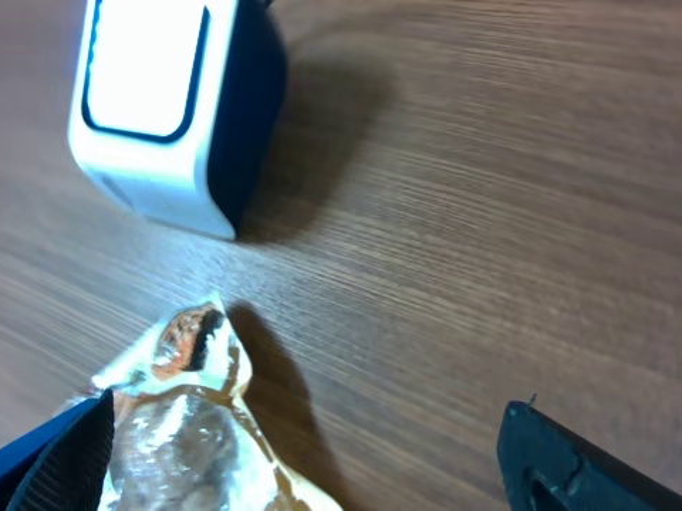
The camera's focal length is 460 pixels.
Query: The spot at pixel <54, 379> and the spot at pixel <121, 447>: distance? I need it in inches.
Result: 3.3 inches.
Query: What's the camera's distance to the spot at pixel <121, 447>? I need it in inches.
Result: 7.8 inches.
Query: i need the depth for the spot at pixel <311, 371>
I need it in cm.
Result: 21.4 centimeters.
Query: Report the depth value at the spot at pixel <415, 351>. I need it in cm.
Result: 20.4 centimeters.
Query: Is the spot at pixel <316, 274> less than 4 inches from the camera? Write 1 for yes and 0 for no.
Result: 0
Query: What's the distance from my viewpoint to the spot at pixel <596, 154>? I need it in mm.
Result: 208 millimeters.
